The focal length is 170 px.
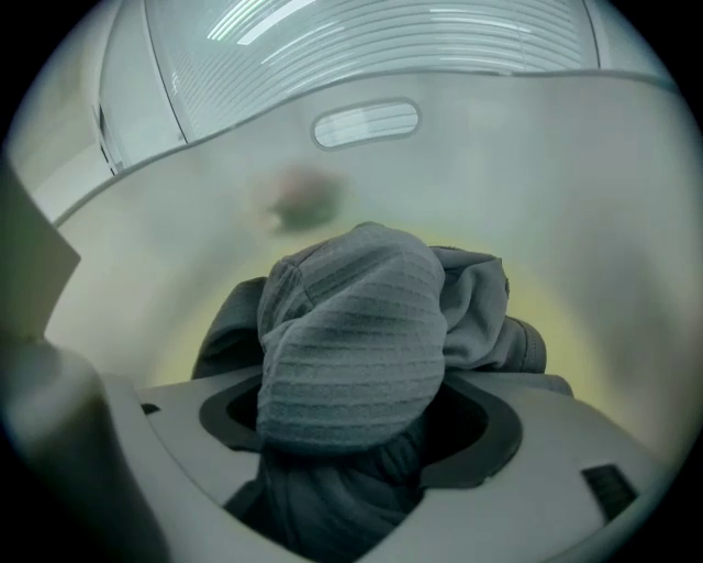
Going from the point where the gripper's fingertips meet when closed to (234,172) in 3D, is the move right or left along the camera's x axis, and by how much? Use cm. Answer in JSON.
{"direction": "left", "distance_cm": 28.7}

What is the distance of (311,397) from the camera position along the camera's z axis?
0.066 m

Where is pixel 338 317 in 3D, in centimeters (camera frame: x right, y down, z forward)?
(-0.7, 1.7, 7.7)

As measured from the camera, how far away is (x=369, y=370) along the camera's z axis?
72 millimetres

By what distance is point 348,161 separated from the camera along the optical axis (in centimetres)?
26.9

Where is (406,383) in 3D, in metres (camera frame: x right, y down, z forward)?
(0.026, 0.050, 0.072)

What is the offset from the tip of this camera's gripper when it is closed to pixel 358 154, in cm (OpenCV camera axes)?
(1.7, -28.9, 15.8)

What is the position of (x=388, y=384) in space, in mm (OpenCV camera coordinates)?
(17, 49, 71)

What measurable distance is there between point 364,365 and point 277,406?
4.7 cm

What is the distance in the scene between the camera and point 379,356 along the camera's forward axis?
7.5 cm

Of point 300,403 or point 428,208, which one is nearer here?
point 300,403

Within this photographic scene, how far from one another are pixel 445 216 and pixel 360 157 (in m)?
0.192

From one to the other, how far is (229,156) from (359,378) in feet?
1.769

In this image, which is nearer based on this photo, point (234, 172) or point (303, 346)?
point (303, 346)

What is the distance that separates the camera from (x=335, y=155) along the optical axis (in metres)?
0.269

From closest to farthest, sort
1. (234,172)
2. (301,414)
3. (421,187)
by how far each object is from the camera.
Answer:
(301,414) < (421,187) < (234,172)

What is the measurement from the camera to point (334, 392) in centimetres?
6.7

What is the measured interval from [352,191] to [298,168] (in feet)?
0.398

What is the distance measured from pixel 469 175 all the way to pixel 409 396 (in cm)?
36.5

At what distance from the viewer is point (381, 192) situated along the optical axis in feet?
0.923

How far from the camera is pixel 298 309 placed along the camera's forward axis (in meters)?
0.090

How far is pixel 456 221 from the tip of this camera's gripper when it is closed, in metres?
0.318

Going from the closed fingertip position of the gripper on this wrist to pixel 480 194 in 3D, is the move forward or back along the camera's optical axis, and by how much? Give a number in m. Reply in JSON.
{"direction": "forward", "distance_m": 0.147}

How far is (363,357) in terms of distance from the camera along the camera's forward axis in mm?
74

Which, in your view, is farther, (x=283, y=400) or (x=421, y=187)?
(x=421, y=187)

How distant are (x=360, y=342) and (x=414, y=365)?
0.030m

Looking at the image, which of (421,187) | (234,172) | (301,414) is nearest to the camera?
(301,414)
